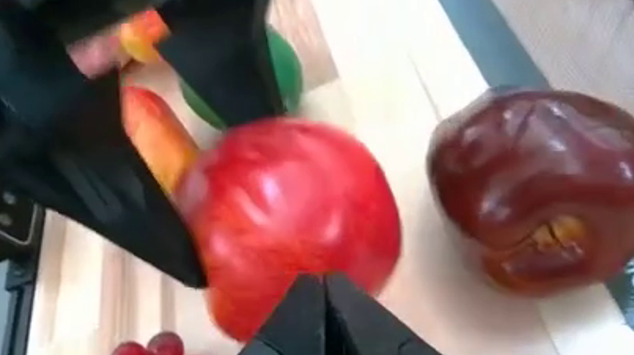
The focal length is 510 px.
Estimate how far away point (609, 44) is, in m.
0.25
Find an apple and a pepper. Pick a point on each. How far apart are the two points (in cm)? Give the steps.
Apple: at (288, 225), depth ≈ 15.4 cm
Pepper: at (551, 192), depth ≈ 16.4 cm
Offset in the image plane ≈ 8.6 cm
Depth offset = 16.4 - 15.4 = 1.0 cm
Distance = sqrt(offset in the image plane^2 + depth offset^2) = sqrt(8.6^2 + 1.0^2) = 8.7 cm
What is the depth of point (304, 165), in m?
0.16
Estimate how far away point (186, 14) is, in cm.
19.9
